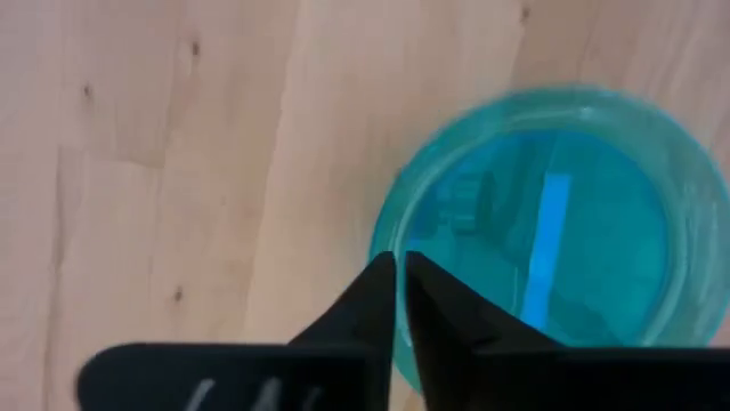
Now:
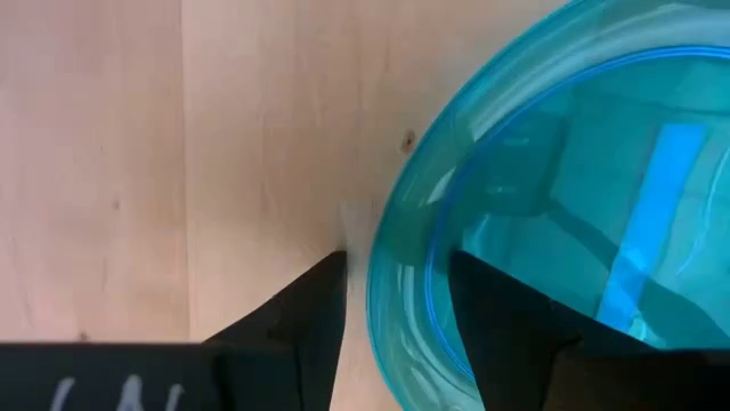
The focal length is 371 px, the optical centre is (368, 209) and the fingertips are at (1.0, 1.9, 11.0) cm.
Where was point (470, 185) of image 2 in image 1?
[428, 209]
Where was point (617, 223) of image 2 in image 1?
[523, 241]
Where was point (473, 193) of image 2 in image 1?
[430, 215]
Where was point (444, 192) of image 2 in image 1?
[411, 214]
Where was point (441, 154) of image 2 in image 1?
[407, 188]
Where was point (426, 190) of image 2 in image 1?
[400, 211]
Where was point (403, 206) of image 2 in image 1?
[386, 221]
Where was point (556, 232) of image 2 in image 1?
[486, 247]
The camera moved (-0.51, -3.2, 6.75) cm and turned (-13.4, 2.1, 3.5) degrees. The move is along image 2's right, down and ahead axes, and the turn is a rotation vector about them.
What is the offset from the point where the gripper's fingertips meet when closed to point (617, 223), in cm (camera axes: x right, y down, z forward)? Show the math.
Match in image 1: (523, 241)
Lens distortion: small
Corrected for the turn = (523, 241) rotated by (13.4, -2.1, -3.5) degrees = (508, 145)
Shift in x = 508 - 617 = -109 px
Pixels from centre = 508 - 368 = 140 px
Depth = (focal length * move right - pixels from centre * move ahead) / shift = (371 * (-0.51) - 140 * 6.75) / (-109) = (-189.21 - 945) / (-109) = -1134.21 / (-109) = 10.4 cm
Right of the camera = (x - centre x) * depth / focal length = (617 - 368) * 10.4 / 371 = 7.0 cm
Down from the camera = (y - centre y) * depth / focal length = (223 - 209) * 10.4 / 371 = 0.4 cm
Offset = (right, down, depth) - fingertips = (7.0, 0.4, 10.4) - (1.0, 1.9, 11.0) = (6.0, -1.5, -0.6) cm
Between the fingers? no
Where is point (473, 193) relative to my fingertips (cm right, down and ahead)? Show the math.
Match in image 1: (430, 215)
Lens distortion: small
Corrected for the turn = (430, 215) rotated by (13.4, -2.1, -3.5) degrees = (415, 124)
Shift in y = 124 - 193 = -69 px
Pixels from centre = 124 - 209 = -85 px
Depth = (focal length * move down - pixels from centre * move ahead) / shift = (371 * (-3.2) - (-85) * 6.75) / (-69) = (-1187.2 - (-573.75)) / (-69) = -613.45 / (-69) = 8.9 cm
Right of the camera = (x - centre x) * depth / focal length = (473 - 368) * 8.9 / 371 = 2.5 cm
Down from the camera = (y - centre y) * depth / focal length = (193 - 209) * 8.9 / 371 = -0.4 cm
Offset = (right, down, depth) - fingertips = (2.5, -0.4, 8.9) - (1.0, 1.9, 11.0) = (1.5, -2.3, -2.1) cm
Between the fingers? no
